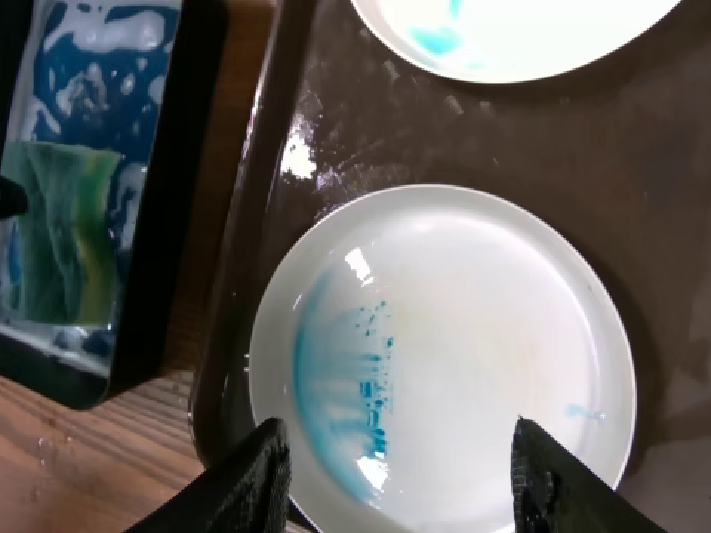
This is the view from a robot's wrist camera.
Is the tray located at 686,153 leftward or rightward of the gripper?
right
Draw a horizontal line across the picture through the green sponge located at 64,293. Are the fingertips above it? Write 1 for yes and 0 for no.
0
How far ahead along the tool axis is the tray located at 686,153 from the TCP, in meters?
0.139 m
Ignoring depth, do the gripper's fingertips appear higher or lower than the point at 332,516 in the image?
higher
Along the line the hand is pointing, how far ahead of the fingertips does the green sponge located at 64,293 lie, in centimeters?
18.4 cm
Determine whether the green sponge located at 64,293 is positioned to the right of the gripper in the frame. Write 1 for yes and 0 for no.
0
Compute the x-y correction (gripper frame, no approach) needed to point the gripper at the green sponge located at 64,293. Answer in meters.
left 0.206 m; down 0.066 m
